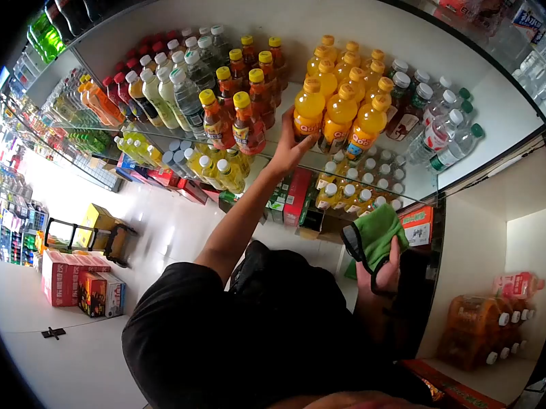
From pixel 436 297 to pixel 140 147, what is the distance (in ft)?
4.21

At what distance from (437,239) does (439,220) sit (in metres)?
0.06

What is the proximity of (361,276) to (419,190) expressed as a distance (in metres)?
0.41

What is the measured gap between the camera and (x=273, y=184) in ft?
1.49

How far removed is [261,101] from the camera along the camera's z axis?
0.44m

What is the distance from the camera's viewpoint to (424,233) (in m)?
0.54

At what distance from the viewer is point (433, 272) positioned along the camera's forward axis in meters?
0.43

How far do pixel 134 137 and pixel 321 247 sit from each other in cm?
149.6

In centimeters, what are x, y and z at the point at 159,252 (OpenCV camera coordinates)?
(-102.2, 42.2, 163.7)

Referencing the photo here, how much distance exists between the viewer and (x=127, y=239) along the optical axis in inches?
68.39

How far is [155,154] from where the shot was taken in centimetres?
88.3

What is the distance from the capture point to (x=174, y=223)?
5.630ft

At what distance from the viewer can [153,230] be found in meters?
1.79

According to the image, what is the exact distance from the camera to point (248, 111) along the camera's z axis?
1.279 ft

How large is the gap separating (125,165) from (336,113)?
144.8cm

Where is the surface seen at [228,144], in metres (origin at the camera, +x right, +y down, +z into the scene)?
(-0.117, -0.154, 0.517)

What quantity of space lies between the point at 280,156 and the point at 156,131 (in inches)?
19.76

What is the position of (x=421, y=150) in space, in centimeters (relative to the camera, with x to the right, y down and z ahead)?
(37.4, -14.1, 42.2)
